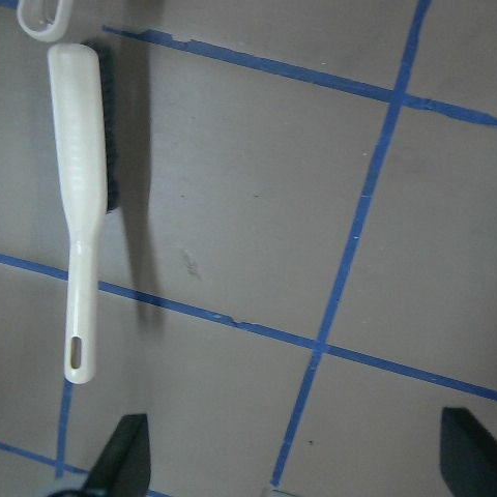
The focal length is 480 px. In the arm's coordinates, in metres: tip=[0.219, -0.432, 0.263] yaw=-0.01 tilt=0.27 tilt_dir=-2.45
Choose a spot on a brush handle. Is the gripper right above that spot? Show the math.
Brush handle: at (72, 62)
Where the gripper would land: (334, 227)
Gap right in the picture ≈ -0.190 m
Gap up in the picture ≈ 0.136 m
Picture right, in the arm's axes = (cos(yaw), sin(yaw)) = (cos(-0.01), sin(-0.01)) = (1.000, -0.010)
Picture up, in the arm's axes = (-sin(yaw), cos(yaw)) = (0.010, 1.000)
Move = gap right × picture right + gap up × picture up = -0.190 × (1.000, -0.010) + 0.136 × (0.010, 1.000) = (-0.189, 0.138) m
Target = tip + move = (0.219, -0.432) + (-0.189, 0.138) = (0.030, -0.294) m
Length of the move = √((-0.189)² + 0.138²) = 0.234 m
Lined up (within 0.02 m)? 0.234 ≥ 0.02, so no
